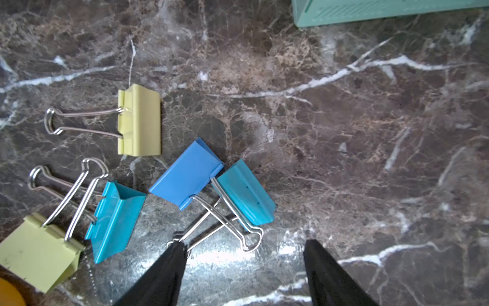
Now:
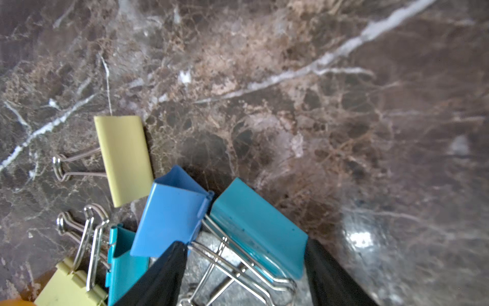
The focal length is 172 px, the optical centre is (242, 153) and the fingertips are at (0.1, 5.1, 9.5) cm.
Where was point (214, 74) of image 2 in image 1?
[225, 80]
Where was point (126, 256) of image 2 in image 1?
[123, 209]
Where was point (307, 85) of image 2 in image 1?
[280, 101]
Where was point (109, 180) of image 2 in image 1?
[134, 135]
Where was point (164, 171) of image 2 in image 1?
[171, 139]
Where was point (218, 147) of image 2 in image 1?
[219, 128]
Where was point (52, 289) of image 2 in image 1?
[16, 241]
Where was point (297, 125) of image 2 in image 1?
[271, 123]
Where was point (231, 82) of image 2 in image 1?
[236, 88]
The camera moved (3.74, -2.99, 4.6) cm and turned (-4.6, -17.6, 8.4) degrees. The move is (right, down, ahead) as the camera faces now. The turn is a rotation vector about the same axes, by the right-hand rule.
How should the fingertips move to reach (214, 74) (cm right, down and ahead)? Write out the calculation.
Same point in image 1: (225, 80)
Lens distortion: small
Corrected for the turn = (225, 80) rotated by (4.6, 17.6, -8.4) degrees = (266, 62)
Disparity in x = 266 - 214 = 52 px
Pixels from centre = 266 - 242 = 24 px
Depth = (focal length * move right - pixels from centre * move ahead) / disparity = (172 * 3.74 - 24 * 4.6) / 52 = (643.28 - 110.4) / 52 = 532.88 / 52 = 10.2 cm
Right of the camera ~ -1.7 cm
Down from the camera ~ -4.4 cm
Offset = (right, down, depth) - fingertips = (-1.7, -4.4, 10.2) - (0.1, 5.1, 9.5) = (-1.8, -9.5, 0.7) cm
Between the fingers? no
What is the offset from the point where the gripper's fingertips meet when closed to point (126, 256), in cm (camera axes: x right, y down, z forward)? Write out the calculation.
Same point in image 1: (123, 209)
Lens distortion: small
Corrected for the turn = (123, 209) rotated by (4.6, 17.6, -8.4) degrees = (197, 198)
Disparity in x = 197 - 126 = 71 px
Pixels from centre = 197 - 242 = -45 px
Depth = (focal length * move right - pixels from centre * move ahead) / disparity = (172 * 3.74 - (-45) * 4.6) / 71 = (643.28 - (-207)) / 71 = 850.28 / 71 = 12.0 cm
Right of the camera ~ -8.1 cm
Down from the camera ~ 6.7 cm
Offset = (right, down, depth) - fingertips = (-8.1, 6.7, 12.0) - (0.1, 5.1, 9.5) = (-8.2, 1.6, 2.5) cm
Between the fingers? no
